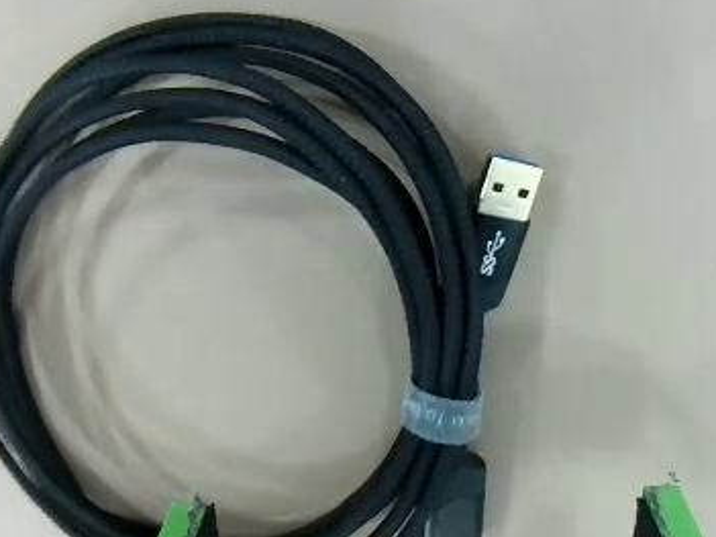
**Check: the spot at column 692, row 327 nearer than 20 centimeters to camera?**
yes

**Check: the spot at column 510, row 50 nearer than 38 centimeters to camera?**
yes

**Check: the spot at column 402, row 266 nearer than 40 centimeters to camera?**
yes

**Check: the spot at column 553, row 23 nearer than 23 centimeters to camera?**
yes

**Check: the spot at column 249, row 319 nearer than 10 centimeters to camera?**
no

